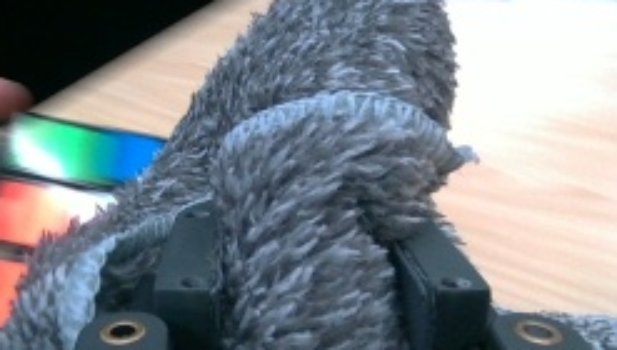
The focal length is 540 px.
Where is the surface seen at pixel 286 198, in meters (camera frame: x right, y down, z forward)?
(-0.004, 0.004, 0.081)

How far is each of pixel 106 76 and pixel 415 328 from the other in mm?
555

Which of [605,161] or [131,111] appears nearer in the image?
[605,161]

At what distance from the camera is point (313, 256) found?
7.9cm

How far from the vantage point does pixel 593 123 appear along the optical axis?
0.34m

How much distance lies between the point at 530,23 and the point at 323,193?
445 millimetres

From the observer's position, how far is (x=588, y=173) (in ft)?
1.01

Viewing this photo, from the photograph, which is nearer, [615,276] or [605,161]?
[615,276]

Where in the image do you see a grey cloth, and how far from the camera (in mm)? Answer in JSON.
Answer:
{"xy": [325, 161], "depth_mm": 82}

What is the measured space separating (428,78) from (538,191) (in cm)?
23.0

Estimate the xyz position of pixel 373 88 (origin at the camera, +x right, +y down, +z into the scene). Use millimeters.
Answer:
(10, -14, 92)

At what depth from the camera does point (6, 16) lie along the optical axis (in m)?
0.86

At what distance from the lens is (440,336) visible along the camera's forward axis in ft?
0.25

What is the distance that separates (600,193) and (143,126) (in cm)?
33.5

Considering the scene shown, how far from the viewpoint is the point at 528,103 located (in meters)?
0.38

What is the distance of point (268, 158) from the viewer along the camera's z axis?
82 mm

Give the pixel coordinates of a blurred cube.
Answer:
(51, 183)

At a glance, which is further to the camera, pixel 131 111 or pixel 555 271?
pixel 131 111

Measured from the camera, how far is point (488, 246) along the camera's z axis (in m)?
0.28
